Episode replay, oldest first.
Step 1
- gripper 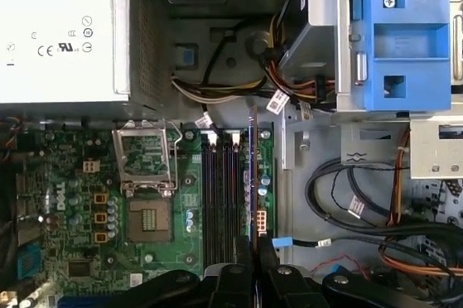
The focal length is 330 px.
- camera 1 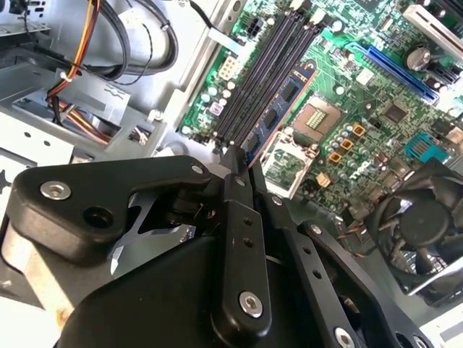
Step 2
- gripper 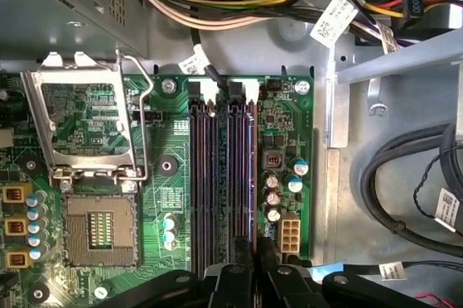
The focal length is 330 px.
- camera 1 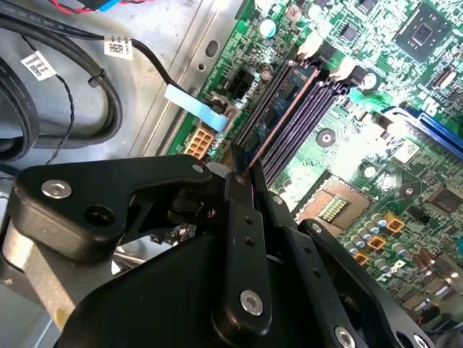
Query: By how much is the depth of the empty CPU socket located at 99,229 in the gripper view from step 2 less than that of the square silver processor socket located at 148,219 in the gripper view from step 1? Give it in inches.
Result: 5.0
